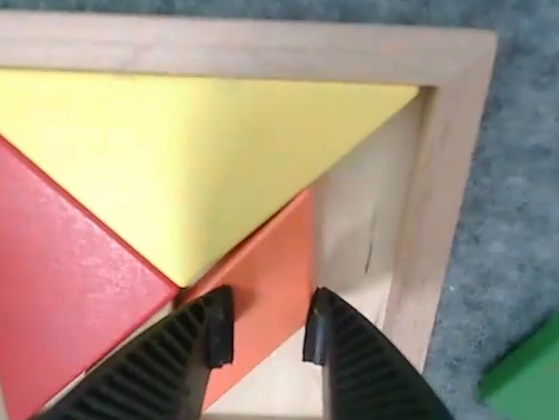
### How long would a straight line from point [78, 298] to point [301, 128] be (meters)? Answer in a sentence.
The distance is about 0.066 m.

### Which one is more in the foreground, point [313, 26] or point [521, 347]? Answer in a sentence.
Point [313, 26] is the nearer one.

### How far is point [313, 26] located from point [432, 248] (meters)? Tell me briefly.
Around 0.054 m, point to point.

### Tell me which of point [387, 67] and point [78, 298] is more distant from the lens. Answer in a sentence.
Point [78, 298] lies farther out.

